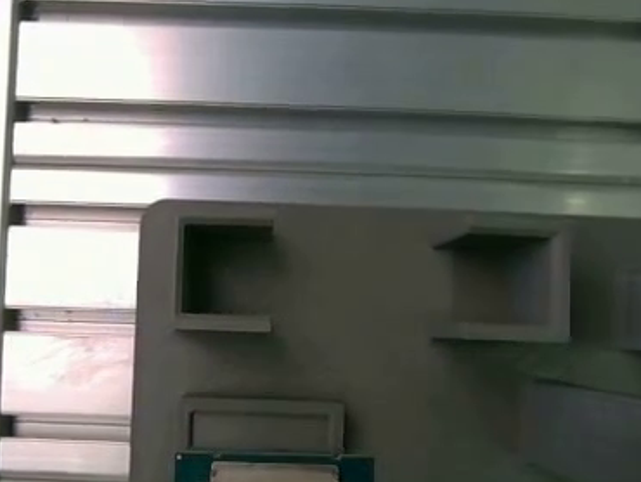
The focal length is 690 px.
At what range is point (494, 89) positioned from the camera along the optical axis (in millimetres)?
279

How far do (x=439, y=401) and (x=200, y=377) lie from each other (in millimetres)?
87

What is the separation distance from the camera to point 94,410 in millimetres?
245

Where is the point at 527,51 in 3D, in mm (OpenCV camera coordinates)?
(79, -73, 283)

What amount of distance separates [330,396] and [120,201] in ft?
0.350

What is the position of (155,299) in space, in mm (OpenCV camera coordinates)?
(-60, 21, 246)

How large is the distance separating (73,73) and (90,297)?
86 mm

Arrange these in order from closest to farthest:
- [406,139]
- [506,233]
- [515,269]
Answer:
1. [506,233]
2. [515,269]
3. [406,139]

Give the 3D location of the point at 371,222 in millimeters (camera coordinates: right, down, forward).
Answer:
(18, -6, 259)

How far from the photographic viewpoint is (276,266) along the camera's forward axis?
253 mm

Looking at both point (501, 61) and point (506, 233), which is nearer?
point (506, 233)

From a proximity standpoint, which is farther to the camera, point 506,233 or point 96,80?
point 96,80

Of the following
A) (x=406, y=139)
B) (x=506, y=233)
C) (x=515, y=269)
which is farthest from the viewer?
(x=406, y=139)

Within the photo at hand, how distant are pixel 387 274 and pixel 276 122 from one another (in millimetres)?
72

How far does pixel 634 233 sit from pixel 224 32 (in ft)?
0.565

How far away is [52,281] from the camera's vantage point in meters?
0.249

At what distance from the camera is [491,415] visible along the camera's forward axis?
0.257 metres

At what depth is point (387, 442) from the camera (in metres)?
0.250

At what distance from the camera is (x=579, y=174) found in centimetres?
28.0

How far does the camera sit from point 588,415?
0.705 feet

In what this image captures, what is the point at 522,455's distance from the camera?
255 mm

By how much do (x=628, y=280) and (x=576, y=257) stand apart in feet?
0.063
